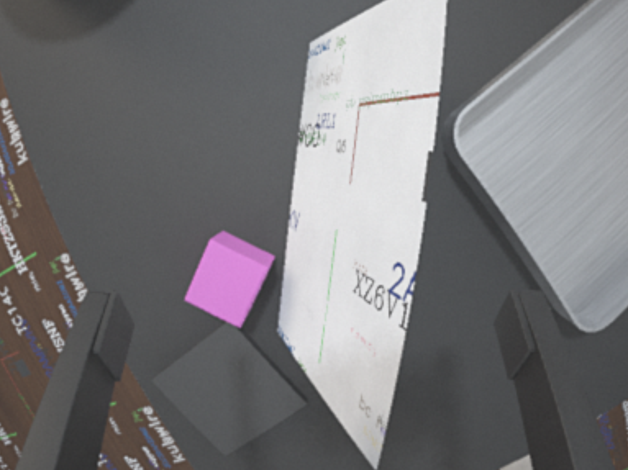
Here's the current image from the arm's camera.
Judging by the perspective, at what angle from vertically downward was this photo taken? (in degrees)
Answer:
10°
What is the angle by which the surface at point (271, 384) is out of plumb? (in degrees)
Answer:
89°
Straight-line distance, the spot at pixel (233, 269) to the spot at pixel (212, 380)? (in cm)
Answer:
7.6 cm
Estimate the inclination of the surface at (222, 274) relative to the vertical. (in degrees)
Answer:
90°
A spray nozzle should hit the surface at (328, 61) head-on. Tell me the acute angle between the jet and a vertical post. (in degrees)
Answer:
68°
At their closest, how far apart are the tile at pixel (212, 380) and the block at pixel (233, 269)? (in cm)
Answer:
0.7 cm
